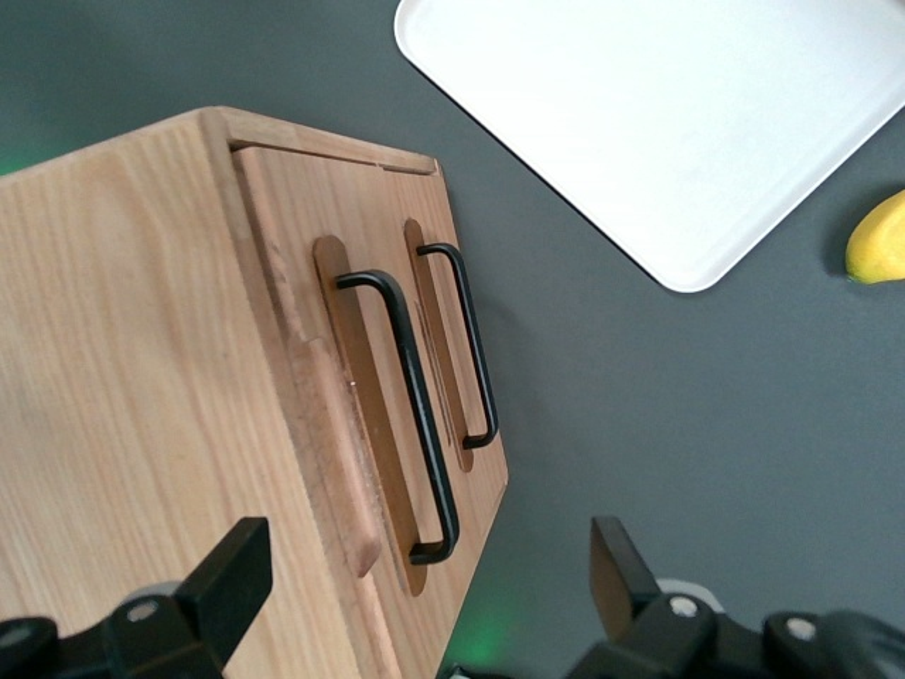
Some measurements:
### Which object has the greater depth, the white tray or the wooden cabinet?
white tray

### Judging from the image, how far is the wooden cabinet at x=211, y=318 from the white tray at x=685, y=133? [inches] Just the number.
16.2

